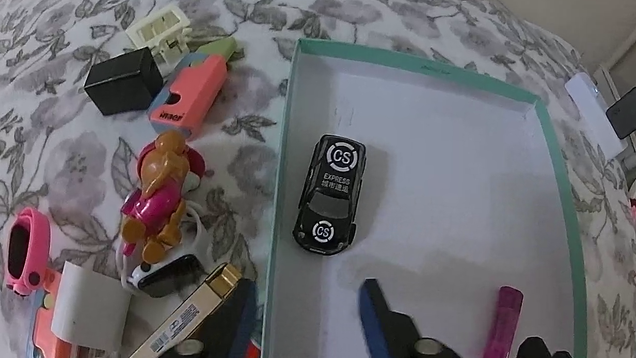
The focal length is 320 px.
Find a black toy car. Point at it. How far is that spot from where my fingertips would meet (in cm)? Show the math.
Where the fingertips would meet: at (304, 289), depth ~ 13.1 cm
Black toy car: at (325, 228), depth ~ 17.4 cm
Ahead = object depth - fingertip depth = 17.4 - 13.1 = 4.3 cm
Right of the fingertips ~ 1.1 cm
Down from the fingertips ~ -2.3 cm
Distance = sqrt(ahead**2 + right**2 + down**2) = sqrt(4.3**2 + 1.1**2 + (-2.3)**2) = 5.0 cm
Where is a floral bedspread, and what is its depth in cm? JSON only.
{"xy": [38, 139], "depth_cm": 19.8}
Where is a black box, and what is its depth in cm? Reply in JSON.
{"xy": [121, 83], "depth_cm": 18.3}
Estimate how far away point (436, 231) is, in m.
0.199
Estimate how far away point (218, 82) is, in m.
0.214
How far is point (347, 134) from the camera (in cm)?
21.9
